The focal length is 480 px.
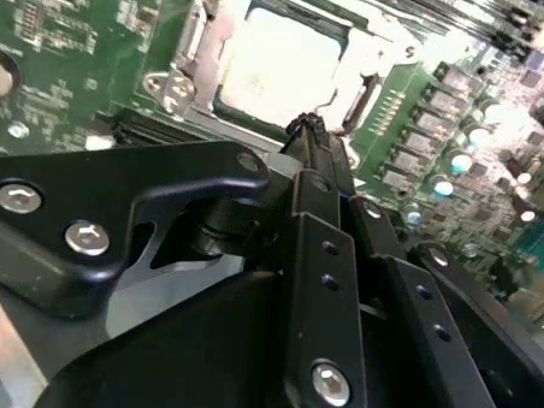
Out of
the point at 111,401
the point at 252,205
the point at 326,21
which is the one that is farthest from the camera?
the point at 326,21

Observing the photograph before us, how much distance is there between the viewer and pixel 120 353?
65 millimetres

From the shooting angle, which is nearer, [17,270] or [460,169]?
[17,270]

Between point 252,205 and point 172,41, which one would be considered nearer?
point 252,205

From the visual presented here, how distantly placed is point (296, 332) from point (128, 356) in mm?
24

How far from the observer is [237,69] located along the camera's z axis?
19.4 cm

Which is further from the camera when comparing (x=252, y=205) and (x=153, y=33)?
(x=153, y=33)

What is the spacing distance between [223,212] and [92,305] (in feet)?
0.136

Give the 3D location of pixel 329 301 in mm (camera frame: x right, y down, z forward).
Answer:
(10, 16, 81)

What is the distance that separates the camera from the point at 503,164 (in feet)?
0.729

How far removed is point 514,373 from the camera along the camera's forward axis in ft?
0.320

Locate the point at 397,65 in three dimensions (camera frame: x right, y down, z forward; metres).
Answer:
(0.053, -0.059, 0.198)

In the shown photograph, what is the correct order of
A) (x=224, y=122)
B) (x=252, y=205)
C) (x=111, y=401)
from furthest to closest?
1. (x=224, y=122)
2. (x=252, y=205)
3. (x=111, y=401)

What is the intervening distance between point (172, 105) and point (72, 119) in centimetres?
4.9

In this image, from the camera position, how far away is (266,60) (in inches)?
7.53

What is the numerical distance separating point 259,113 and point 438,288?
124 millimetres

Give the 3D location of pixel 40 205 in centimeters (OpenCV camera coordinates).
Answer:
(-3.7, 0.0, 7.6)

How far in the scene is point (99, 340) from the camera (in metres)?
0.074

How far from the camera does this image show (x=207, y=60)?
0.194m

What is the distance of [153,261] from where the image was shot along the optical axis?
10.5cm

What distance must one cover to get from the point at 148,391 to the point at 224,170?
56 millimetres

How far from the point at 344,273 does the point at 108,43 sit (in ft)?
0.520

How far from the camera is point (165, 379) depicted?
0.064 m
